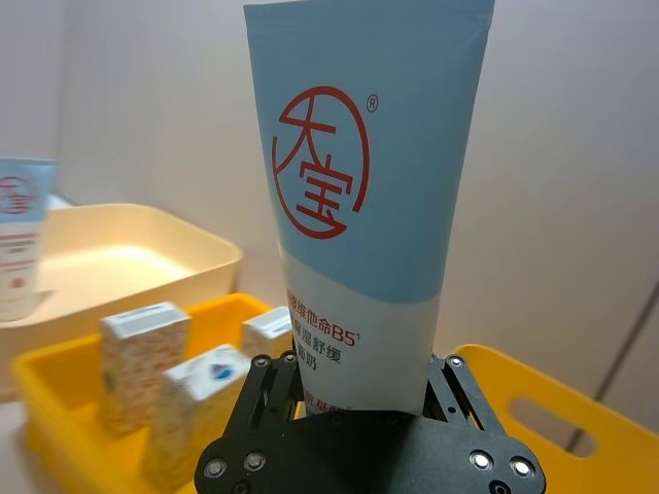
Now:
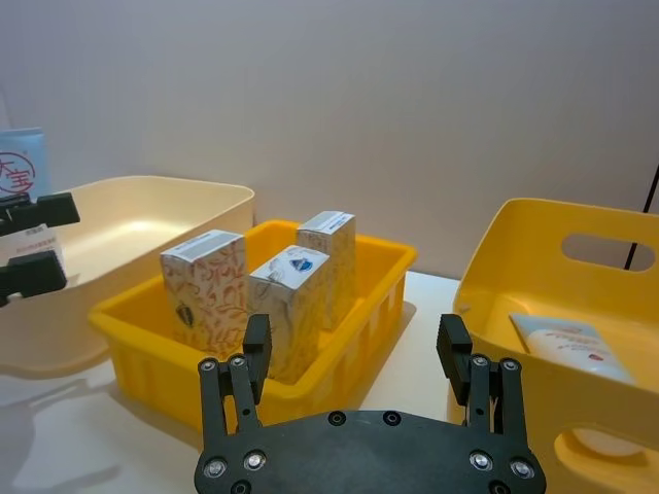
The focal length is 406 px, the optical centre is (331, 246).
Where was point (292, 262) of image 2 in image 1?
[213, 368]
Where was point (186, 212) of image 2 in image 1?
[181, 252]
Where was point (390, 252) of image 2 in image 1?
hidden
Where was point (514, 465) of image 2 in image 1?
on the gripper
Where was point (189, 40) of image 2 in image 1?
[223, 104]
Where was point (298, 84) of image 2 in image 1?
hidden
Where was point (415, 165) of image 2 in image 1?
hidden
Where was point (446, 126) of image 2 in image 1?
hidden
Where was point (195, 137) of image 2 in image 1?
[205, 188]
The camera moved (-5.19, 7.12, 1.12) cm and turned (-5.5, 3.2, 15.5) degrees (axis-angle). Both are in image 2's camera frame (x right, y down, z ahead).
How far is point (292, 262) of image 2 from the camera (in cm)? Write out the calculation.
Same point in image 1: (213, 368)
Lens distortion: small
Without the rotation = (213, 368) rotated by (5.5, -3.2, -15.5) degrees = (223, 358)
Parallax in y = 358 − 262 = 96 px
Pixels from centre = 358 − 246 = 112 px
Depth = (focal length × move down − pixels from centre × move ahead) ÷ parallax = (406 × 7.12 − 112 × 1.12) ÷ 96 = (2890.72 − 125.44) ÷ 96 = 2765.28 ÷ 96 = 28.8 cm
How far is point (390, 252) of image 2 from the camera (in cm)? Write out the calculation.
Same point in image 1: hidden, so can't triangulate
Depth ≈ 41.0 cm
